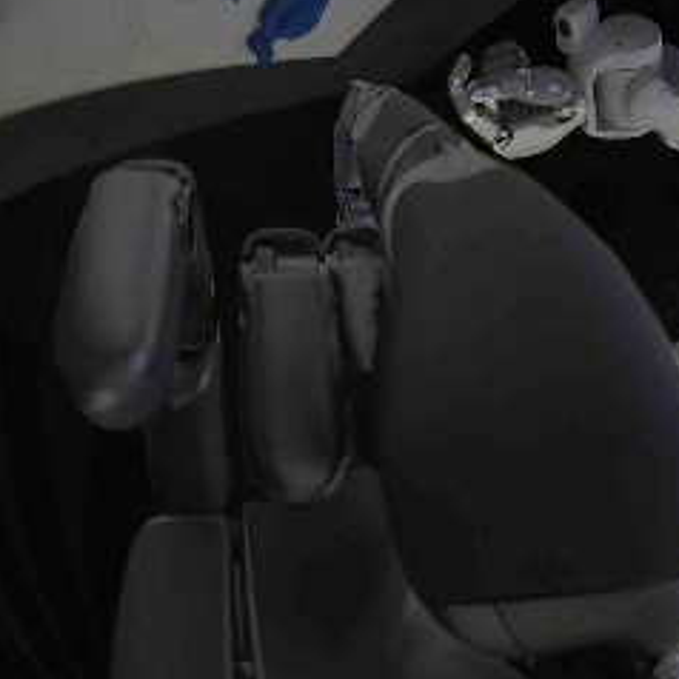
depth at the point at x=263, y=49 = 0.281 metres
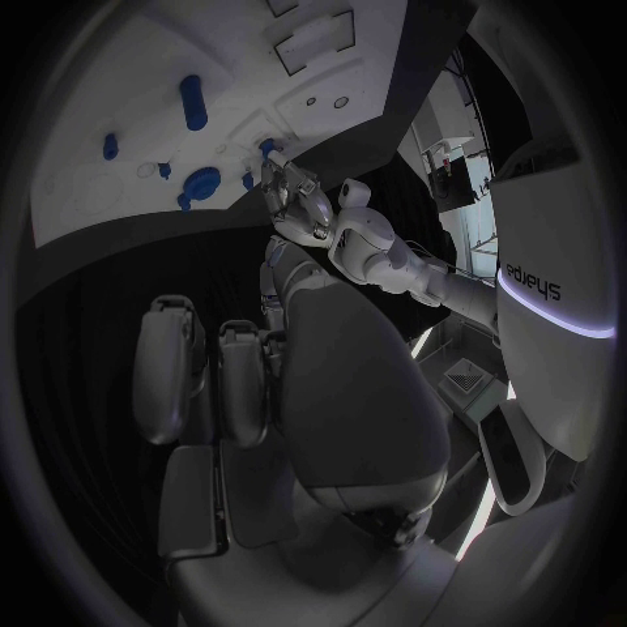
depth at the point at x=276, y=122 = 0.177 metres
